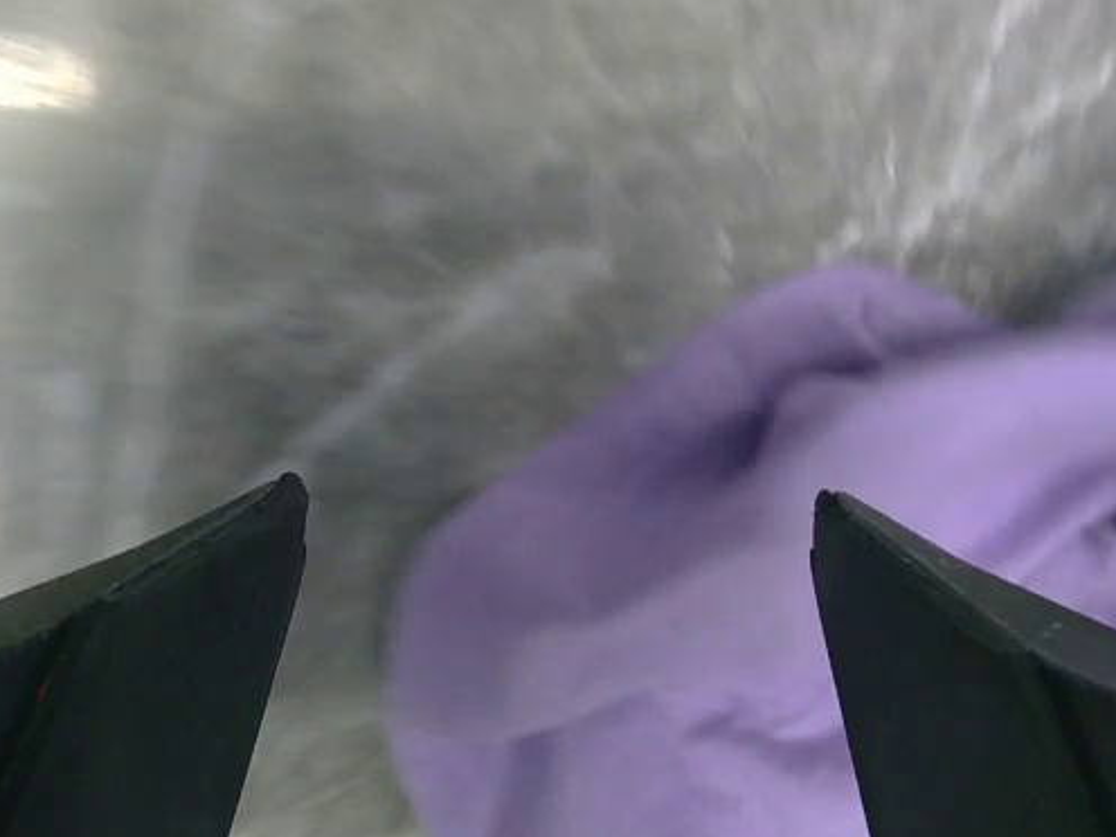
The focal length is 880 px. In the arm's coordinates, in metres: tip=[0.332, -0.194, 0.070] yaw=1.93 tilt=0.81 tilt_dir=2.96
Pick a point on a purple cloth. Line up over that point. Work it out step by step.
Purple cloth: pixel (617, 709)
Spot straight below the gripper: (445, 431)
Offset right in the picture ≈ 0.036 m
Offset up in the picture ≈ -0.071 m
Picture right, in the arm's axes = (cos(yaw), sin(yaw)) = (cos(1.93), sin(1.93)) = (-0.352, 0.936)
Picture up, in the arm's axes = (-sin(yaw), cos(yaw)) = (-0.936, -0.352)
Move = offset right · picture right + offset up · picture up = 0.036 · (-0.352, 0.936) + (-0.071) · (-0.936, -0.352) = (0.054, 0.059) m
Target = tip + move = (0.332, -0.194) + (0.054, 0.059) = (0.386, -0.135) m
Distance to move = √(0.054² + 0.059²) = 0.080 m
Lined up already (within 0.02 m)? 0.080 ≥ 0.02, so no
